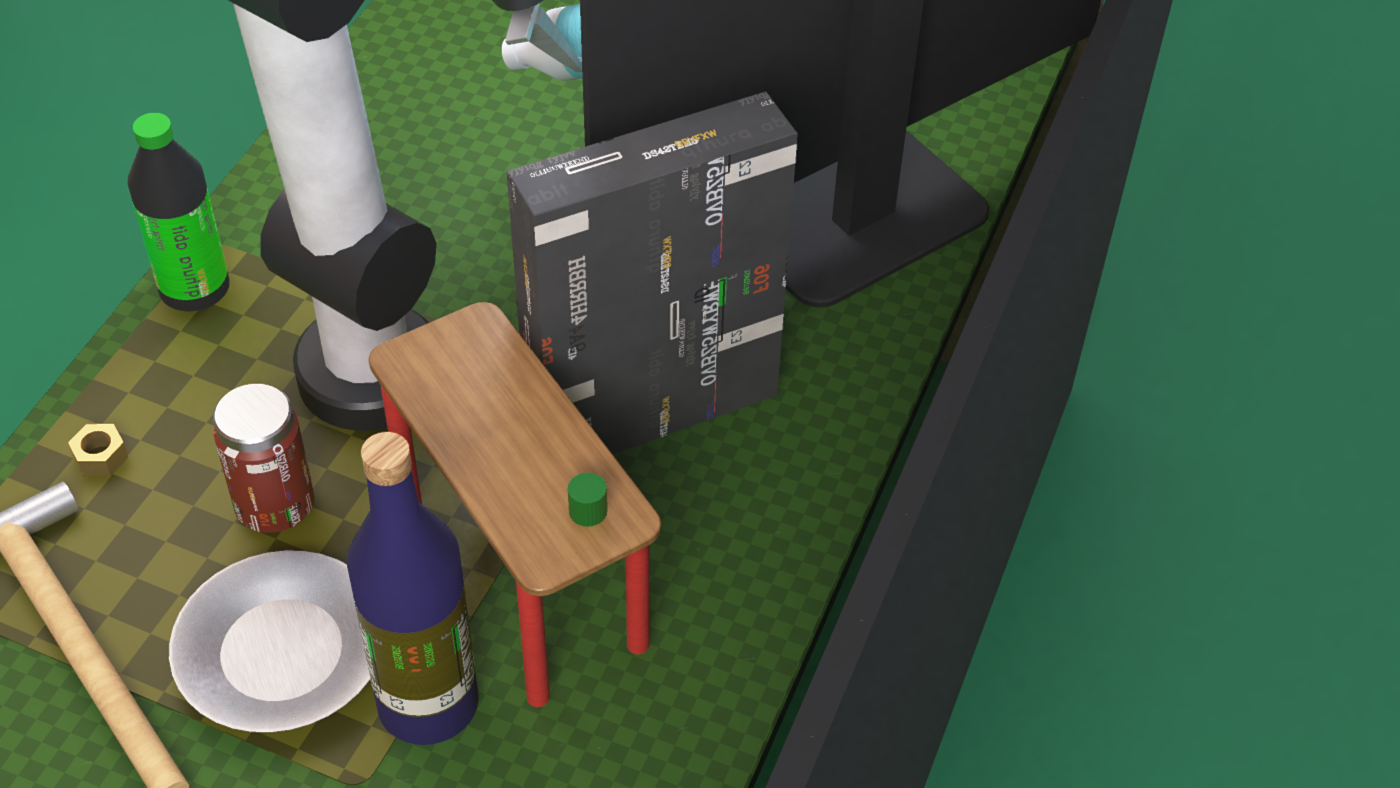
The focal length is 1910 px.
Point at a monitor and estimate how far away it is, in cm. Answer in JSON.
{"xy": [832, 103], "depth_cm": 164.9}
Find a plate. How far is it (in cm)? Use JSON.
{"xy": [270, 643], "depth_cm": 146.2}
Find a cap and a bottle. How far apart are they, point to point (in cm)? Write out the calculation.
Cap: pixel (587, 499), depth ≈ 131.1 cm
Bottle: pixel (411, 604), depth ≈ 127.3 cm
Gap in the image plane ≈ 13.3 cm
Depth gap = 131.1 - 127.3 = 3.8 cm
Total distance = √(gap in the image plane² + depth gap²) = √(13.3² + 3.8²) = 13.8 cm
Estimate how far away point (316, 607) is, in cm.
148.4
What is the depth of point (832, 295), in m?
1.70
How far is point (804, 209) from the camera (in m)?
1.77
